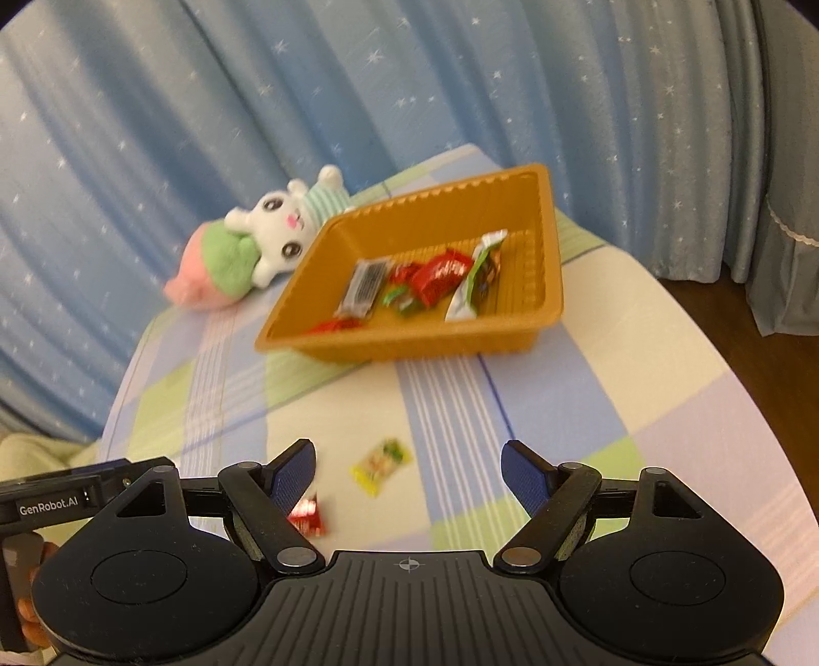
How far away does the orange plastic tray sit from the point where this was shot?
A. 0.232 meters B. 0.527 meters C. 0.350 meters D. 0.154 meters
A
What is the length of the yellow-green sweet at its widest or tallest, whichever is longer?
A. 0.028 meters B. 0.048 meters
B
Next: the pink-green plush at 215,267 or the red candy packet, which is closer to the camera?
A. the red candy packet B. the pink-green plush
A
For the white rabbit plush at 282,226 and the yellow-green sweet, which is farther from the camera?
A. the yellow-green sweet B. the white rabbit plush
B
